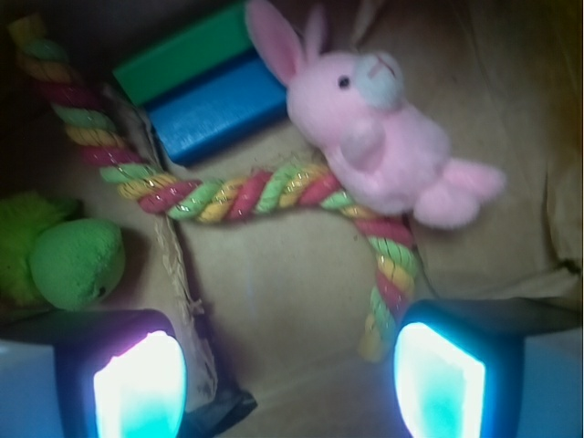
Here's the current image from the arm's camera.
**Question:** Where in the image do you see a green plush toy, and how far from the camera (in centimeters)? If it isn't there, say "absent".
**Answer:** column 63, row 261, 11 cm

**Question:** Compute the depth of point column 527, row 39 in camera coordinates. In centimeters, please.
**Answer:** 11 cm

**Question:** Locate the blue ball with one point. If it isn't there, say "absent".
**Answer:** absent

